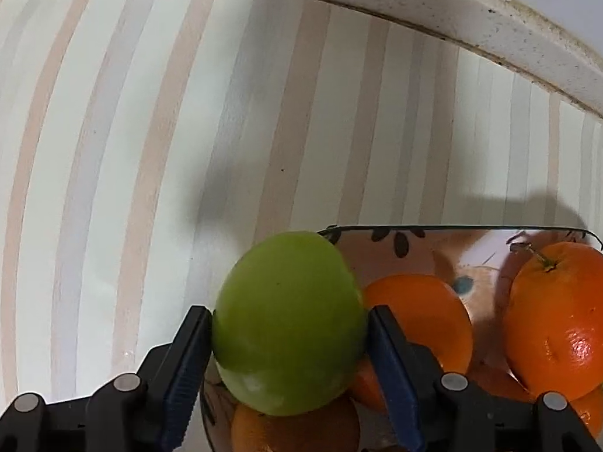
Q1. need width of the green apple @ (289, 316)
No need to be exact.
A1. 5 centimeters.

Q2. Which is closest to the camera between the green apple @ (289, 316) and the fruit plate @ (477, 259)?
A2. The green apple.

